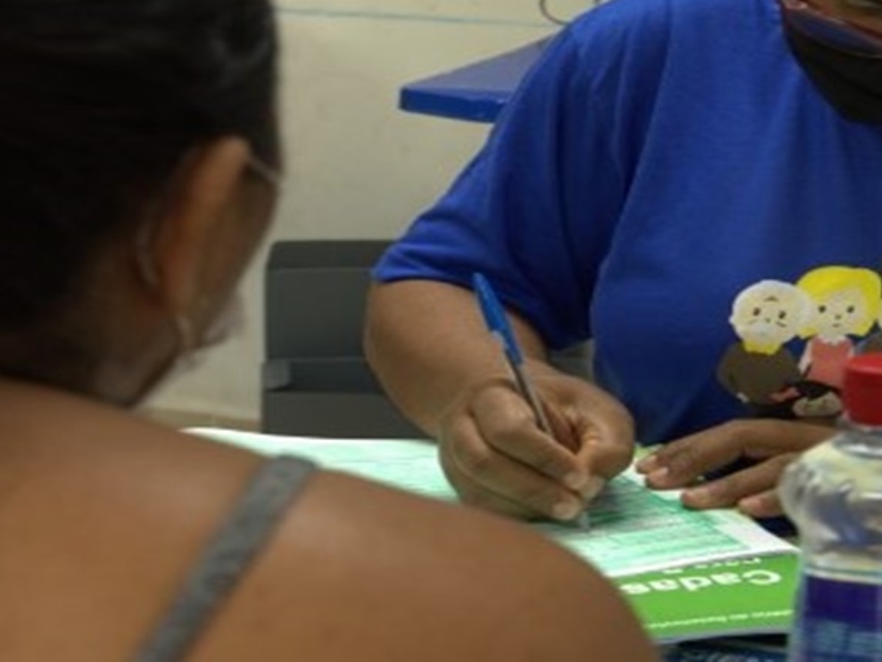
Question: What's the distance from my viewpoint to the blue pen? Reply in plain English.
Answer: The image puts the blue pen at a depth of 5.3 feet.

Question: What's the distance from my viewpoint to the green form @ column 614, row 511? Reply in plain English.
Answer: The image puts the green form @ column 614, row 511 at a depth of 5.2 feet.

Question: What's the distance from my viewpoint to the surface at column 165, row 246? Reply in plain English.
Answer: The image puts the surface at column 165, row 246 at a depth of 3.9 feet.

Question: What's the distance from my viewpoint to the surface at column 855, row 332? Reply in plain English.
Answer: The image puts the surface at column 855, row 332 at a depth of 5.5 feet.

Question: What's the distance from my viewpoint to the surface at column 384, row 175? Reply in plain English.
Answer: The image puts the surface at column 384, row 175 at a depth of 10.2 feet.

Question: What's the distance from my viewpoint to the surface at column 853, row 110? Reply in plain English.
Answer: The image puts the surface at column 853, row 110 at a depth of 5.5 feet.

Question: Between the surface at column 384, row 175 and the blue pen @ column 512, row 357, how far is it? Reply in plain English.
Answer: The surface at column 384, row 175 lies at a distance from the blue pen @ column 512, row 357 of about 5.0 feet.

